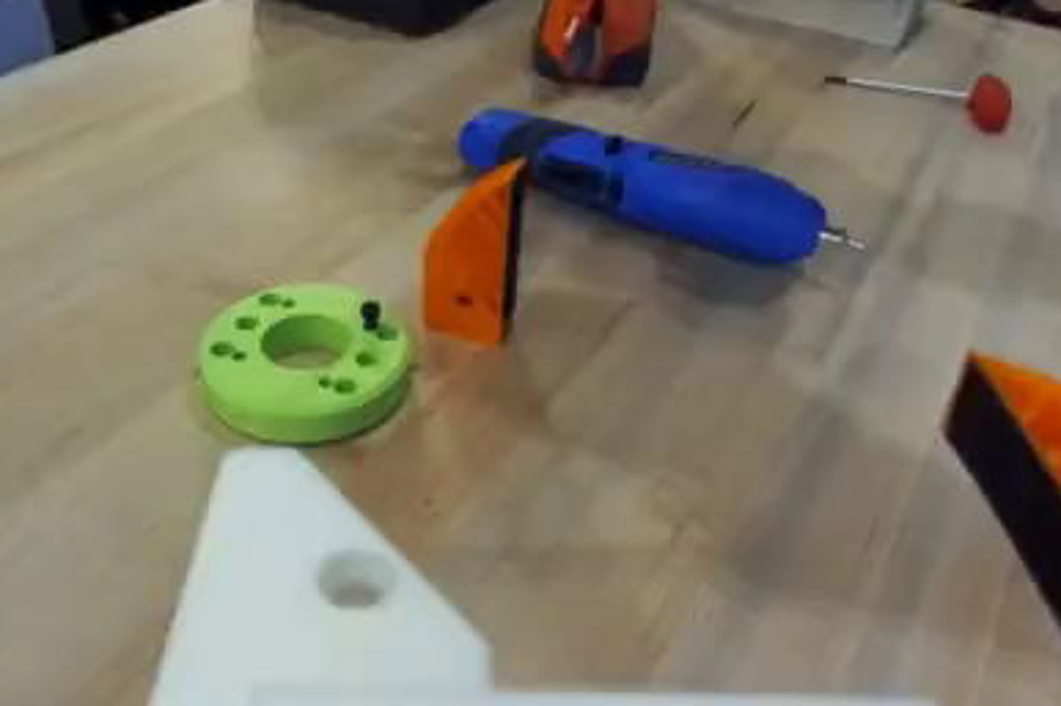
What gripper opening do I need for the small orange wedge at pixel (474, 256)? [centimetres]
4.2 centimetres.
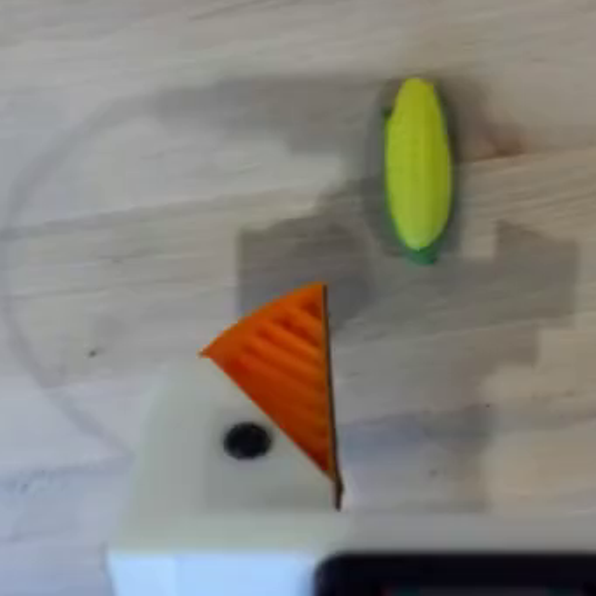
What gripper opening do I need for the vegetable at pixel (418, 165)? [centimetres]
3.5 centimetres.
